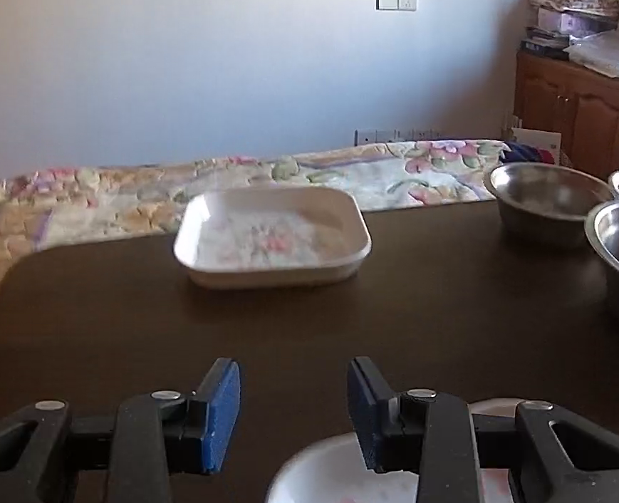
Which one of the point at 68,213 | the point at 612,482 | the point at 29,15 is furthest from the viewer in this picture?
the point at 29,15

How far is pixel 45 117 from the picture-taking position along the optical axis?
1.972 meters

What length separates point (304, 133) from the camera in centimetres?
222.1

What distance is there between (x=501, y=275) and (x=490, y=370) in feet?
0.390

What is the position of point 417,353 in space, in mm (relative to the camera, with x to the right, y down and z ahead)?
(68, 63, 323)

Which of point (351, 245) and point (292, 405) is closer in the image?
point (292, 405)

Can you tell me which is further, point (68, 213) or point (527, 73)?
point (527, 73)

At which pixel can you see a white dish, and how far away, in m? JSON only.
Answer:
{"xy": [328, 488], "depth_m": 0.224}

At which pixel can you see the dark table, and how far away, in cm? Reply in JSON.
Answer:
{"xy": [220, 324], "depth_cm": 35.4}

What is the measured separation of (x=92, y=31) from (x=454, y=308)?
2.003 metres

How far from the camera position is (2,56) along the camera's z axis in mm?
1815

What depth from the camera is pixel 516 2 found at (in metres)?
2.084

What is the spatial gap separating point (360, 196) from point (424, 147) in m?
0.333

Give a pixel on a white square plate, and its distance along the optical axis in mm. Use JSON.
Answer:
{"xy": [272, 237], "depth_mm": 451}

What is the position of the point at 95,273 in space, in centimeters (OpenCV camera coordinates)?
(-17.6, 1.9, 41.3)

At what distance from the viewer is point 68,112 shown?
1.987m

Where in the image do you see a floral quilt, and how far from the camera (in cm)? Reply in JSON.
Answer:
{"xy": [122, 189], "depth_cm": 130.2}

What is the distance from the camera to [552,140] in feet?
6.588

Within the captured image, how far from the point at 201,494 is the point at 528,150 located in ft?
4.829

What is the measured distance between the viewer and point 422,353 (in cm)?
32.3

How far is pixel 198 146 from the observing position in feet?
7.087
